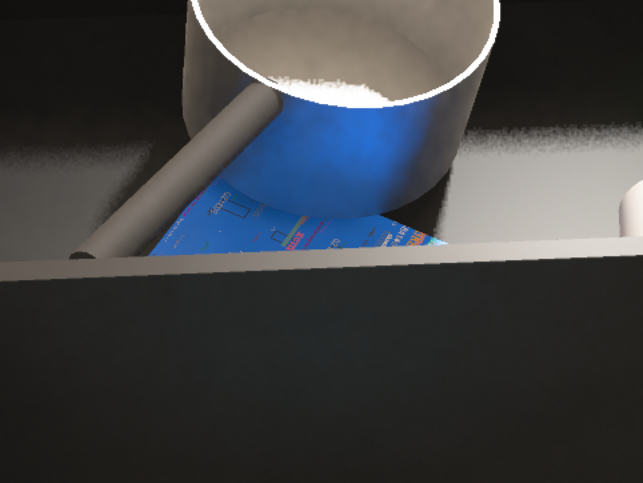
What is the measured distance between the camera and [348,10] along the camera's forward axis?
3.556ft

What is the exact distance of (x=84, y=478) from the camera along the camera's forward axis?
0.815 m

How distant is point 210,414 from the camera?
2.573ft

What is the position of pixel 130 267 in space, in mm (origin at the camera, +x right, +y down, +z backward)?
(-77, 10, -710)

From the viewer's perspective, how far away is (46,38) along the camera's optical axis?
43.59 inches

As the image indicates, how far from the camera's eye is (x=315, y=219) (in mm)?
991

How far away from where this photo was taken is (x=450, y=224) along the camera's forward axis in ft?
3.340

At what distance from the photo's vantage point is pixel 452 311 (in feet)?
2.433

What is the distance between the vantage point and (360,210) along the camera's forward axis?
98.6 cm

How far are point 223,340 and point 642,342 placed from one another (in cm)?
18.1

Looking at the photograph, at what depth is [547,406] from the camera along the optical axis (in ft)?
2.626

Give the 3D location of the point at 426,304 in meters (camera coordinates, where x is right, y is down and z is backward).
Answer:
(0.043, 0.026, -0.737)

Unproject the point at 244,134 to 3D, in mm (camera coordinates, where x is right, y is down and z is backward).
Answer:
(-38, -54, -889)
